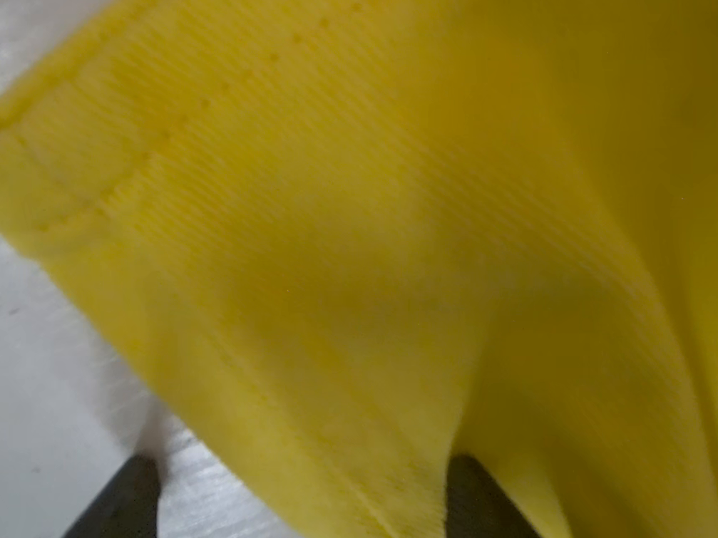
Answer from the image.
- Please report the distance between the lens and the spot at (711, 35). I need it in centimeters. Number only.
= 7.2
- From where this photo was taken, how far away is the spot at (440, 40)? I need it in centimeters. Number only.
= 6.4
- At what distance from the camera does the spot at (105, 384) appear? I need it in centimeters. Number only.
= 8.6
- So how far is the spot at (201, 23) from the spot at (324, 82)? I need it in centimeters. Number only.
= 1.8
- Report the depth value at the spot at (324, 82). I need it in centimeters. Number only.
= 6.3
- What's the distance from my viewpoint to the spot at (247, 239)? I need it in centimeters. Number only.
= 7.2
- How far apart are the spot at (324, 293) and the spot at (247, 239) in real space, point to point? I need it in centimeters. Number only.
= 1.5
